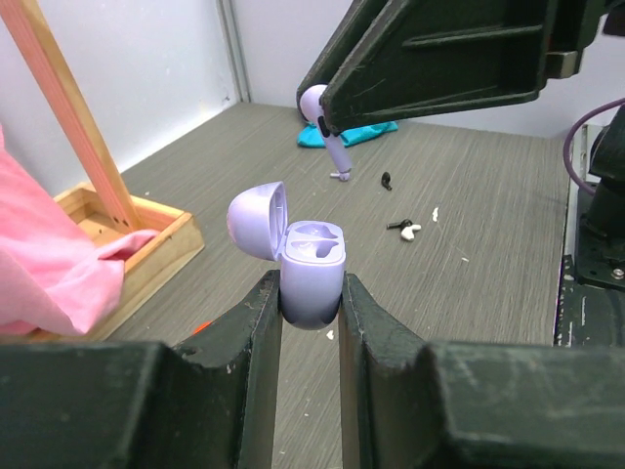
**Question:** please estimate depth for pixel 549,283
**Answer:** 0.401 metres.

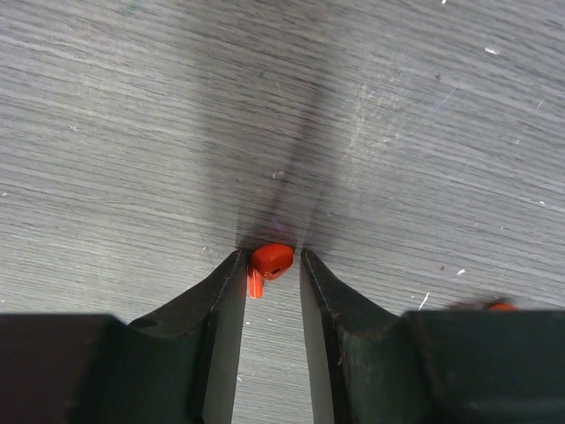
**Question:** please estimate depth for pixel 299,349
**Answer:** 0.186 metres.

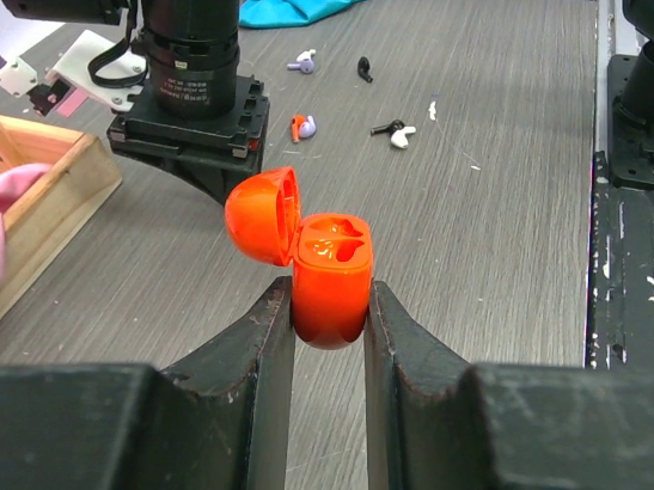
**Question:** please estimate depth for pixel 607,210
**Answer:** 0.370 metres.

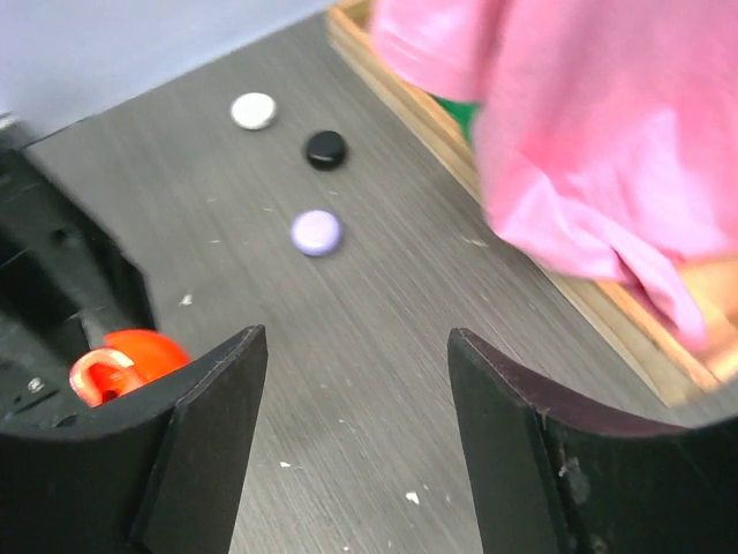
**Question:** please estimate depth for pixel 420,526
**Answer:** 0.343 metres.

